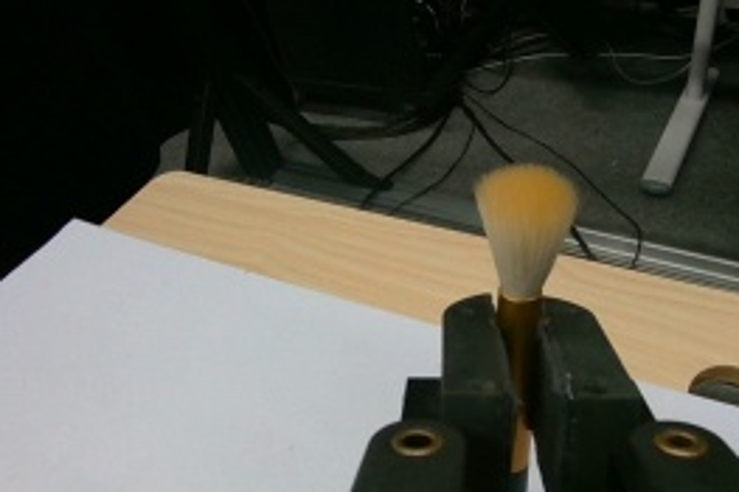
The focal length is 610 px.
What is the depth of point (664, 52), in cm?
178.8
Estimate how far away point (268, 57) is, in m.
1.588
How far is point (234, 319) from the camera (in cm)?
43.6
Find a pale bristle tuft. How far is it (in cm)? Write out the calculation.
Position in the image: (524, 192)
Endpoints: (517, 163), (547, 274)
Apparent size = √((547 − 517)² + (274 − 163)²) = 115 px
Physical size ≈ 1.7 cm
Depth = focal length × physical size / apparent size = 610 × 1.7 / 115 = 9.0 cm
